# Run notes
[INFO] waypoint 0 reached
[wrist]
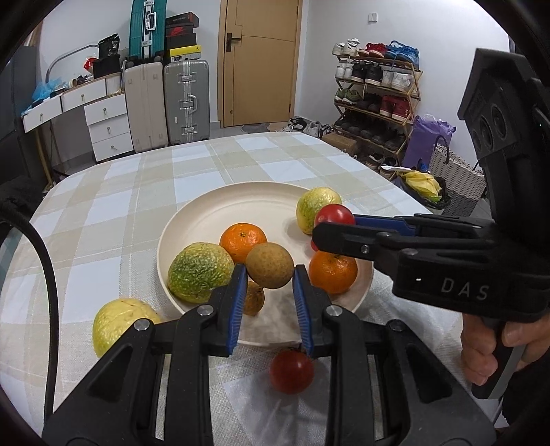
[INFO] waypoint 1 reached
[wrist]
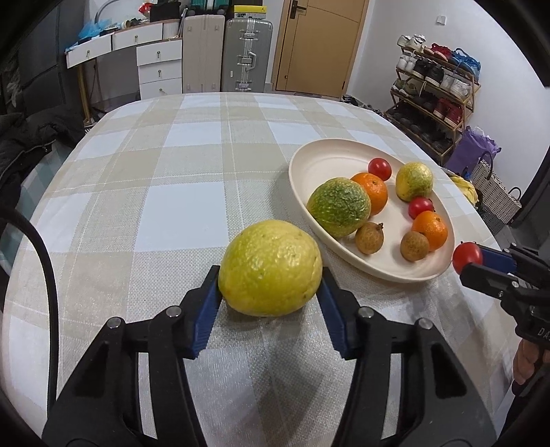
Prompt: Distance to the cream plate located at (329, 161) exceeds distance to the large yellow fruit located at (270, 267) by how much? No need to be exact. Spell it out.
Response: Eighteen centimetres

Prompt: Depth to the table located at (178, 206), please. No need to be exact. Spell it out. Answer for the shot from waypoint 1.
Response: Twenty-one centimetres

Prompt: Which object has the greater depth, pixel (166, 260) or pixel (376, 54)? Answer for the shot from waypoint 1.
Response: Pixel (376, 54)

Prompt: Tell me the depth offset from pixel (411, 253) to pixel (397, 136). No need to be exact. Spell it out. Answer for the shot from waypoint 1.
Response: Thirty centimetres

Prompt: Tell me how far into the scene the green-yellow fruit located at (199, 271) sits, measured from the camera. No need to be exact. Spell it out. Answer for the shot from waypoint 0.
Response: Sixteen centimetres

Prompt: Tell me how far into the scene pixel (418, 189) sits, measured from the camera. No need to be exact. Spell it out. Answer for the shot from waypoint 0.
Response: Seventy-eight centimetres

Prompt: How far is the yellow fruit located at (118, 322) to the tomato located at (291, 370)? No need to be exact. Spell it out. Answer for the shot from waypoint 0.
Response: Twelve centimetres

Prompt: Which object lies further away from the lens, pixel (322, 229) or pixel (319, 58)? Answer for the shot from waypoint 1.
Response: Pixel (319, 58)

